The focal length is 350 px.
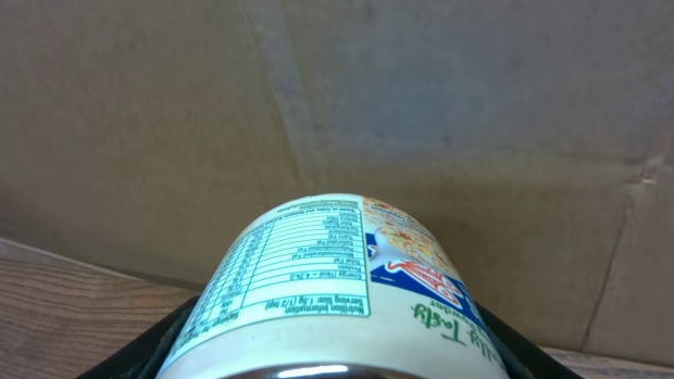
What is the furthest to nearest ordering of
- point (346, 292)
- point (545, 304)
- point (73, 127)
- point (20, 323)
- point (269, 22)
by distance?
point (20, 323)
point (73, 127)
point (545, 304)
point (269, 22)
point (346, 292)

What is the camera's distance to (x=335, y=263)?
0.07m

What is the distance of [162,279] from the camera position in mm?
307

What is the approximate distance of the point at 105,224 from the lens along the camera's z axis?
28.8 centimetres

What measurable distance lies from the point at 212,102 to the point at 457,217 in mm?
131

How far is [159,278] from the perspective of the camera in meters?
0.31

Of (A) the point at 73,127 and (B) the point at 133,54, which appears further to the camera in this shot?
(A) the point at 73,127

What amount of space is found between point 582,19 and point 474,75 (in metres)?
0.03

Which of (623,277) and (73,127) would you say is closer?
(623,277)

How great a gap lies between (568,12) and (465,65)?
33 mm

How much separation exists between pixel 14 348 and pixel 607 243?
413 millimetres

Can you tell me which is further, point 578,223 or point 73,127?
point 73,127

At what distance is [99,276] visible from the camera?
0.33m

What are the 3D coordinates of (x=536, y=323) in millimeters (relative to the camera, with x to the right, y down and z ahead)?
(111, 74, 195)

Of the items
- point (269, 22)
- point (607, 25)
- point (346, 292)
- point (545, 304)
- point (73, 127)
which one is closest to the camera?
point (346, 292)

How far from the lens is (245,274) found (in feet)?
0.24

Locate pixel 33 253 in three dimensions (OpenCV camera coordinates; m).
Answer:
(-0.332, 0.070, 0.383)

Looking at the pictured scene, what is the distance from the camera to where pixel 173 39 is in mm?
157

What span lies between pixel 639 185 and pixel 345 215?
12.2 centimetres

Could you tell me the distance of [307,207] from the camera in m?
0.09

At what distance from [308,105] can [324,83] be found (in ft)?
0.05

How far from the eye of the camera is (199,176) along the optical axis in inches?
8.32

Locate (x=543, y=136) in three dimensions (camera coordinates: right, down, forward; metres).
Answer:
(0.078, -0.020, 0.132)
